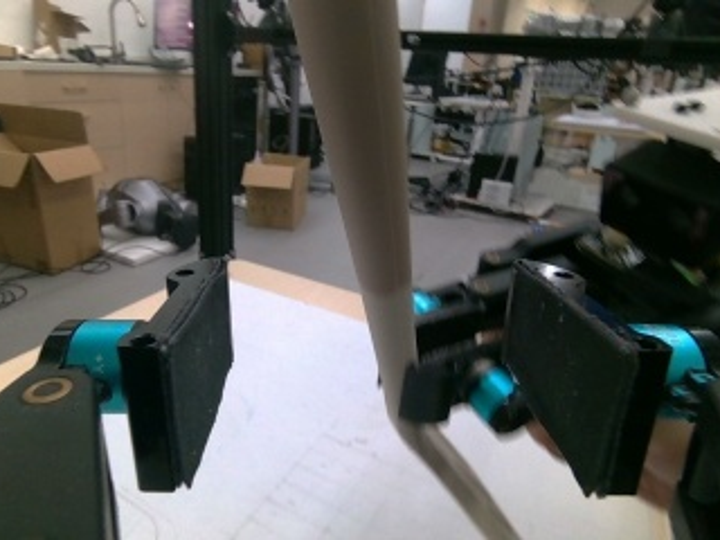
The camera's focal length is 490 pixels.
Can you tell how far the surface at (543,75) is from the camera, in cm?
387.2

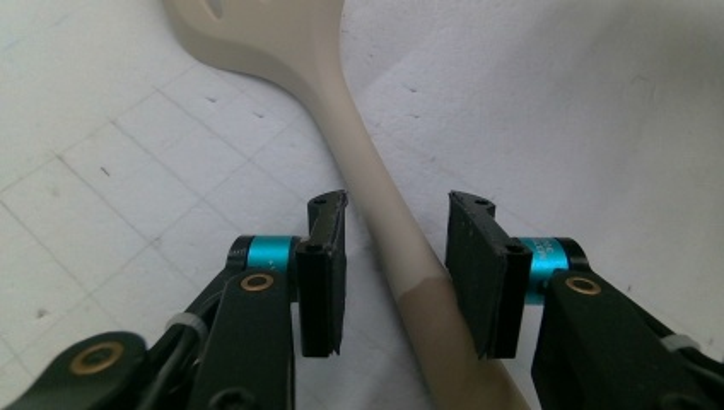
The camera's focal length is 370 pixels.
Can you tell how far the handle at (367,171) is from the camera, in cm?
11.6

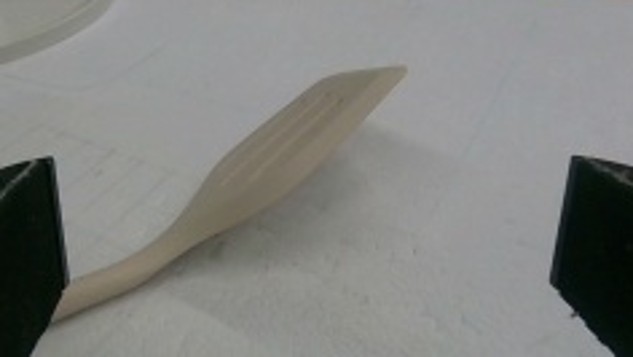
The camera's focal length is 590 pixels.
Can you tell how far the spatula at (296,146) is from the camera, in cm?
21.0

